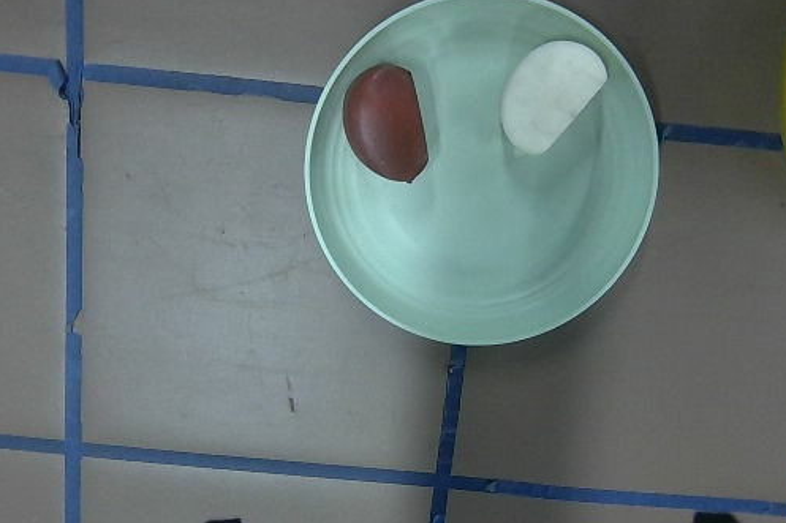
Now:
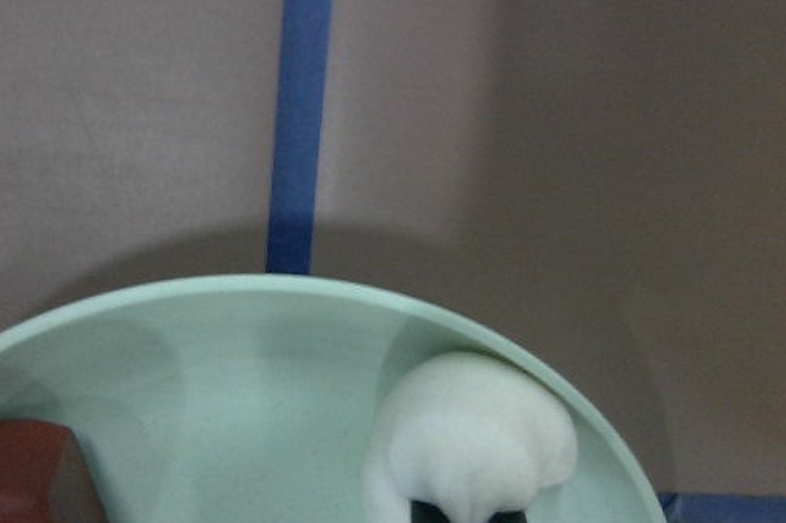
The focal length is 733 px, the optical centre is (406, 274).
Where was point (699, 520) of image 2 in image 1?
[677, 137]
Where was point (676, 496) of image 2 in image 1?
[665, 125]
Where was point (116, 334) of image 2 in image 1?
[428, 23]
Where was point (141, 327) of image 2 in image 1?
[437, 21]
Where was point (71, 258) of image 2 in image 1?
[404, 3]
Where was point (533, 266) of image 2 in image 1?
[593, 7]
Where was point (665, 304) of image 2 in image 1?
[654, 25]
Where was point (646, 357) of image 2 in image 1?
[646, 52]
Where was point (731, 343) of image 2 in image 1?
[686, 45]
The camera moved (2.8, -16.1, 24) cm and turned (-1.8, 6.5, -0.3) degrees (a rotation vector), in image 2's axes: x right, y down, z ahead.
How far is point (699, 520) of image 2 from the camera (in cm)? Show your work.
Same point in image 1: (677, 137)
Lens distortion: small
With the camera's turn undone = (677, 137) rotated by (1.8, -6.5, 0.3) degrees = (588, 119)
Disparity in y = 119 − 520 = -401 px
Pixels from centre = 119 − 274 = -155 px
Depth = (focal length × move down − pixels from centre × move ahead) ÷ disparity = (733 × (-16.1) − (-155) × 24) ÷ (-401) = (-11801.3 − (-3720)) ÷ (-401) = -8081.3 ÷ (-401) = 20.2 cm
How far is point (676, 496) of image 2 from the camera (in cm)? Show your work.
Same point in image 1: (665, 125)
Lens distortion: small
With the camera's turn undone = (665, 125) rotated by (1.8, -6.5, 0.3) degrees = (577, 107)
Disparity in y = 107 − 496 = -389 px
Pixels from centre = 107 − 274 = -167 px
Depth = (focal length × move down − pixels from centre × move ahead) ÷ disparity = (733 × (-16.1) − (-167) × 24) ÷ (-389) = (-11801.3 − (-4008)) ÷ (-389) = -7793.3 ÷ (-389) = 20.0 cm
